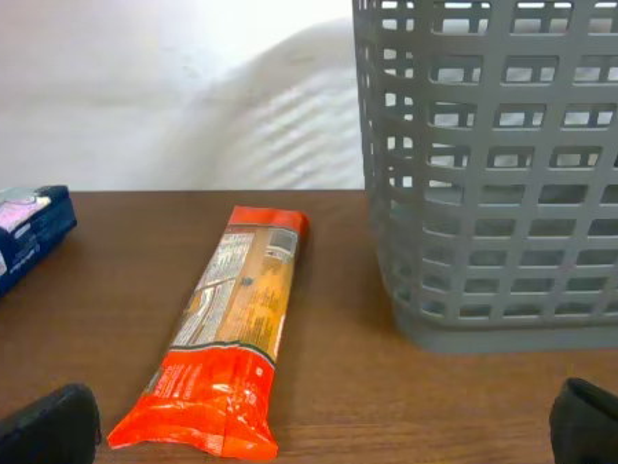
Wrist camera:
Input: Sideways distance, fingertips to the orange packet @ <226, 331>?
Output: That's 7.5 cm left.
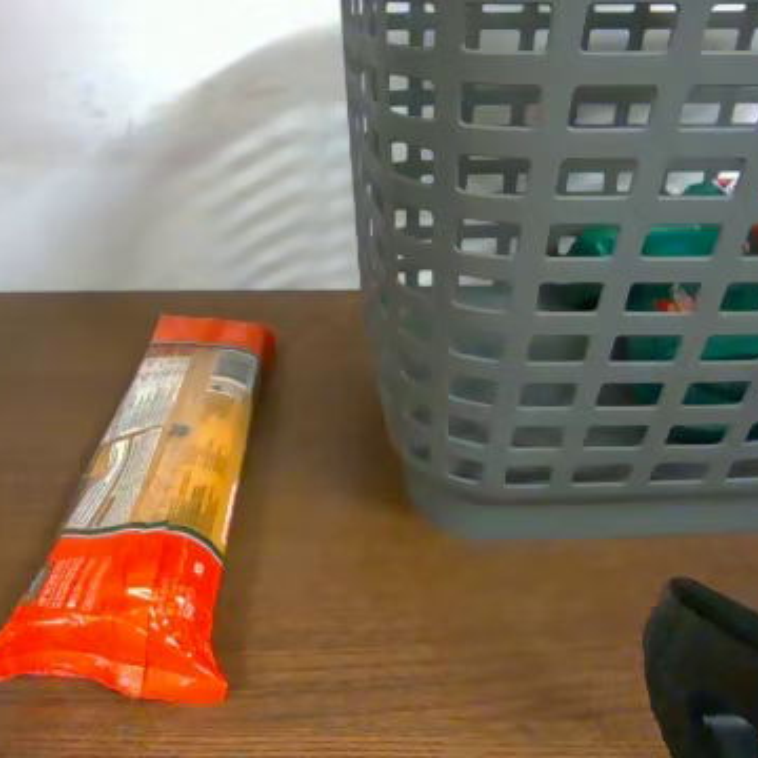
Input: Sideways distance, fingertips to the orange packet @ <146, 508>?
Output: That's 7.6 cm left.
